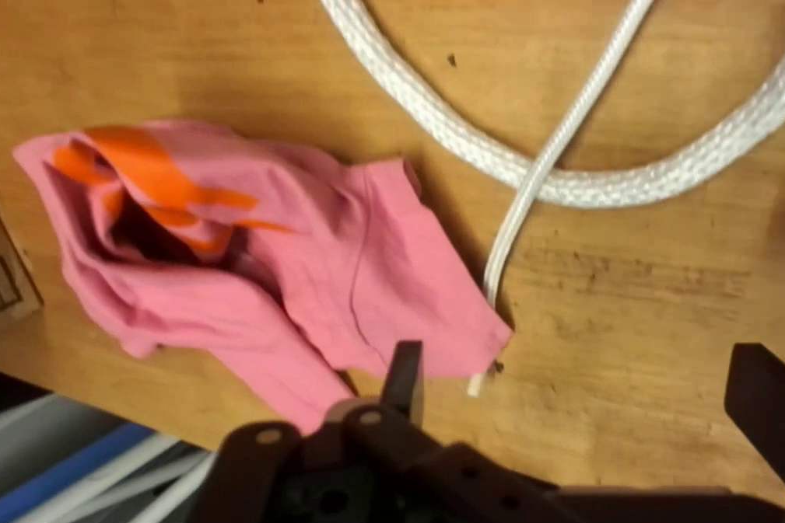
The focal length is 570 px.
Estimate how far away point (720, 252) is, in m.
0.21
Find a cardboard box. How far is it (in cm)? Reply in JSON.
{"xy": [2, 290], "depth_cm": 42.2}
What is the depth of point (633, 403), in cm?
26.4
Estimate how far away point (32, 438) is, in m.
1.04
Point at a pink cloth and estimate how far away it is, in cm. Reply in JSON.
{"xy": [254, 253], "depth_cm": 31.1}
